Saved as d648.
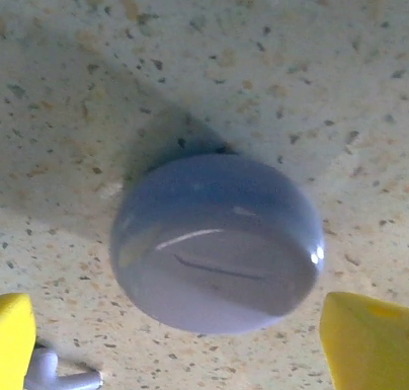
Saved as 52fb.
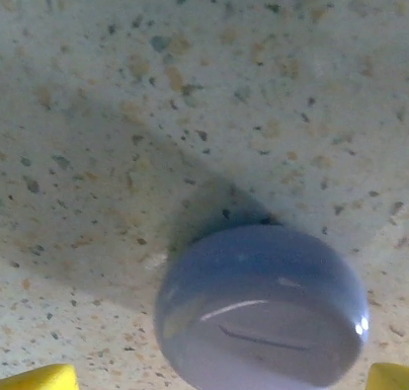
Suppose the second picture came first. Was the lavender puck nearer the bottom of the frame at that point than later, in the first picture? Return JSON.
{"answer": "yes"}
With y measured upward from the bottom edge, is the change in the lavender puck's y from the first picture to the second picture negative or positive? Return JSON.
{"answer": "negative"}
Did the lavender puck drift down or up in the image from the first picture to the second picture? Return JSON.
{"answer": "down"}
